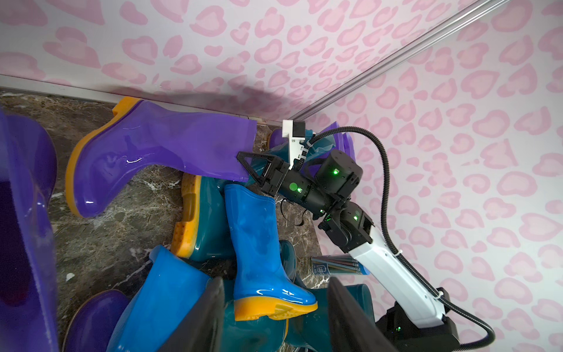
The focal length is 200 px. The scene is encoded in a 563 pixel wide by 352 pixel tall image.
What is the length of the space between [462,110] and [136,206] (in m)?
0.907

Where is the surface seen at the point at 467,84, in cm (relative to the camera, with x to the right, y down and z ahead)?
(57.5, -25.5, 58.4)

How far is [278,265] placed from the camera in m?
0.443

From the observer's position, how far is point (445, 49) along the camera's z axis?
0.603 metres

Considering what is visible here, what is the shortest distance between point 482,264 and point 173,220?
2.973ft

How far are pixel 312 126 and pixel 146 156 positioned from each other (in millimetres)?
702

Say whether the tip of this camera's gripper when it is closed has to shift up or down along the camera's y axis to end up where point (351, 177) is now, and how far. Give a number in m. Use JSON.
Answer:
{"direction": "up", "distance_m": 0.047}

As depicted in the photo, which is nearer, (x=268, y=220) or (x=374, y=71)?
(x=268, y=220)

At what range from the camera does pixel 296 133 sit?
377 millimetres

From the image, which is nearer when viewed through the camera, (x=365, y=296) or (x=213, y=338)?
(x=213, y=338)

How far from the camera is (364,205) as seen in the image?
0.803 meters

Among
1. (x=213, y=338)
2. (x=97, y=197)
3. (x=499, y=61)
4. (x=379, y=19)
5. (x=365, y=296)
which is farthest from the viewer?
(x=499, y=61)

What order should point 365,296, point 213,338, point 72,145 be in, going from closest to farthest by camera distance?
point 213,338 → point 72,145 → point 365,296

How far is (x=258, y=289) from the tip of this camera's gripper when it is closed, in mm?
318

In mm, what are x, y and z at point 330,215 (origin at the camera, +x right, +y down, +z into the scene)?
(101, 68, 361)

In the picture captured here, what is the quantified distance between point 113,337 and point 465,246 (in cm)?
90.9

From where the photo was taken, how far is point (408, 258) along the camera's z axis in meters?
0.730

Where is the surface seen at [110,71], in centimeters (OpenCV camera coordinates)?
(-31.8, -19.0, 38.1)

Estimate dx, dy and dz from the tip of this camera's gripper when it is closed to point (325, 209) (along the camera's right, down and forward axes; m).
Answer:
(0.097, 0.010, 0.284)

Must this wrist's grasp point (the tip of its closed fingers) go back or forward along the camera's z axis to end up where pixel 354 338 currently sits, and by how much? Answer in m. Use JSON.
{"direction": "back", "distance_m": 0.032}

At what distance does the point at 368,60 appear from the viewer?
25.67 inches

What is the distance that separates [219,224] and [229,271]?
0.433 ft

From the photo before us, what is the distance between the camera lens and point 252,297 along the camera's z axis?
0.362 meters

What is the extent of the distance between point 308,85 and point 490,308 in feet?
2.904

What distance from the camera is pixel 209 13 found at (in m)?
0.340

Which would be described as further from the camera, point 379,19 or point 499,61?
point 499,61

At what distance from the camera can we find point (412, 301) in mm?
342
